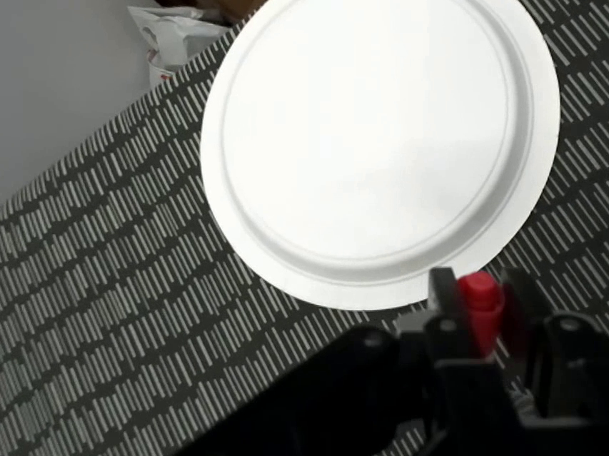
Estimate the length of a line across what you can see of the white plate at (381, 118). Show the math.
Physical size ≈ 25.4 cm
Edge pixels: (201, 148), (555, 148)
Apparent size = 555 - 201 = 354 px
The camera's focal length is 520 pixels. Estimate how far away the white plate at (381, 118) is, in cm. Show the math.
Depth = focal length × physical size / apparent size = 520 × 25.4 / 354 = 37.3 cm
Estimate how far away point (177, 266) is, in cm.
39.3
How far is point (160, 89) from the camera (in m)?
0.421
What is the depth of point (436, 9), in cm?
36.3
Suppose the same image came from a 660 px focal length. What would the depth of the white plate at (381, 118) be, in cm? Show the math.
Depth = focal length × physical size / apparent size = 660 × 25.4 / 354 = 47.4 cm
